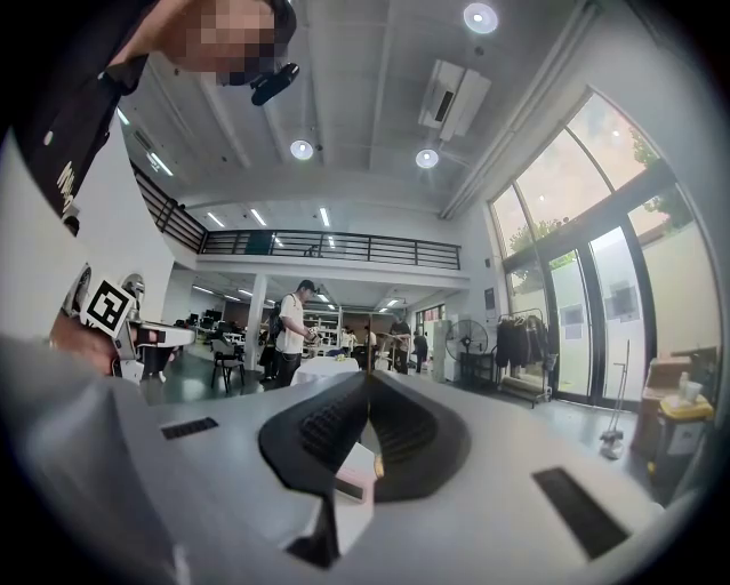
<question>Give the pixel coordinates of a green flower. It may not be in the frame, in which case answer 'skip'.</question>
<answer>skip</answer>
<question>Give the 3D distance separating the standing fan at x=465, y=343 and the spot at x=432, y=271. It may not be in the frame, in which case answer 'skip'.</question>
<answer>1.97 metres</answer>
